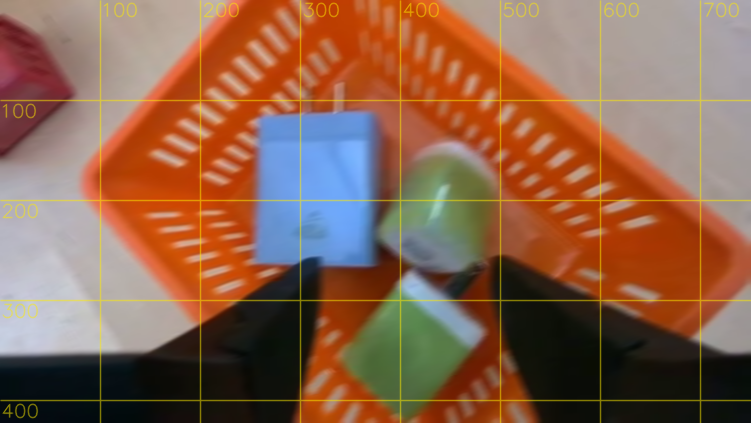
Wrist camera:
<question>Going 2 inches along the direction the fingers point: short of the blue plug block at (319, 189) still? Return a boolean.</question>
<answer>False</answer>
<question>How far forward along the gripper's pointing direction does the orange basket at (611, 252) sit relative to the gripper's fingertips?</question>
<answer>Approx. 0.8 inches.</answer>
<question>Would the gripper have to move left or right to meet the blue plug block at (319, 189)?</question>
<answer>Left.</answer>
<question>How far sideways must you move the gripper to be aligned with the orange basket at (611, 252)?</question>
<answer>Right by 2.8 inches.</answer>
